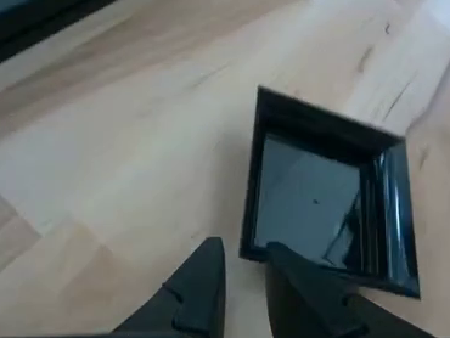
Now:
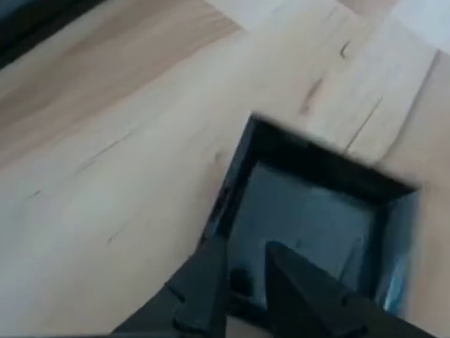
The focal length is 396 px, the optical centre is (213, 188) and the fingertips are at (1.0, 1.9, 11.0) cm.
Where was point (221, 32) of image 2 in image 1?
out of view
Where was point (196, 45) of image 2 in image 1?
[273, 5]
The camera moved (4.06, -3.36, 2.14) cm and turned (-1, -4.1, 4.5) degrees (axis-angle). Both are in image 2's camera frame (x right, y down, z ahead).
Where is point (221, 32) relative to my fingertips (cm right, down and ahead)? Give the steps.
Match in image 1: out of view, so can't triangulate
Depth ≈ 16.4 cm
Right of the camera = (x − centre x) × depth / focal length = (221 − 213) × 16.4 / 396 = 0.3 cm
Down from the camera = (y − centre y) × depth / focal length = (32 − 188) × 16.4 / 396 = -6.5 cm
From the fingertips = (right, down, depth) − fingertips = (0.3, -6.5, 16.4) − (1.0, 1.9, 11.0) = (-0.7, -8.4, 5.4) cm
Between the fingers? no
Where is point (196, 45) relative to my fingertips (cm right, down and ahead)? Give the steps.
Match in image 1: (273, 5)
Lens distortion: small
Corrected for the turn = (273, 5) rotated by (1, 4.1, -4.5) degrees = (288, -11)
Disparity in x = 288 − 196 = 92 px
Pixels from centre = 288 − 213 = 75 px
Depth = (focal length × move right − pixels from centre × move ahead) / disparity = (396 × 4.06 − 75 × 2.14) / 92 = (1607.76 − 160.5) / 92 = 1447.26 / 92 = 15.7 cm
Right of the camera = (x − centre x) × depth / focal length = (196 − 213) × 15.7 / 396 = -0.7 cm
Down from the camera = (y − centre y) × depth / focal length = (45 − 188) × 15.7 / 396 = -5.7 cm
From the fingertips = (right, down, depth) − fingertips = (-0.7, -5.7, 15.7) − (1.0, 1.9, 11.0) = (-1.7, -7.6, 4.7) cm
Between the fingers? no
